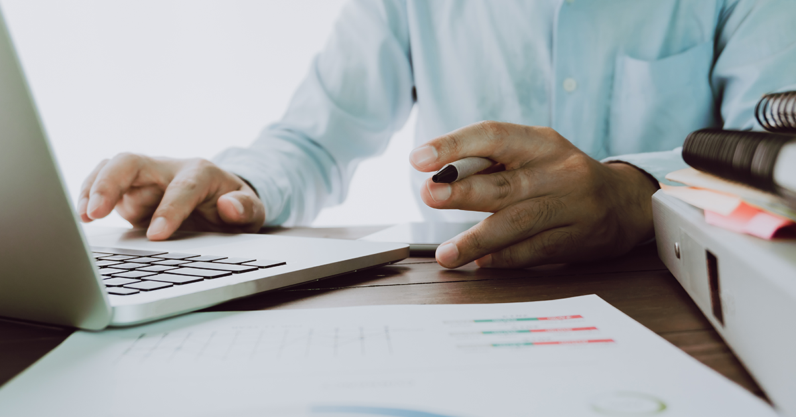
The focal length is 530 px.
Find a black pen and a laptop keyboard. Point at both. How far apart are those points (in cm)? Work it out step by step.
Black pen: pixel (462, 169), depth ≈ 39.6 cm
Laptop keyboard: pixel (166, 269), depth ≈ 36.2 cm
Difference in the image plane ≈ 21.7 cm
Depth difference = 39.6 - 36.2 = 3.4 cm
Total distance = √(difference in the image plane² + depth difference²) = √(21.7² + 3.4²) = 22.0 cm
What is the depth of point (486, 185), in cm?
41.6
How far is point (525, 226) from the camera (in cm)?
42.5
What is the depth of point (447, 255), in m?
0.424
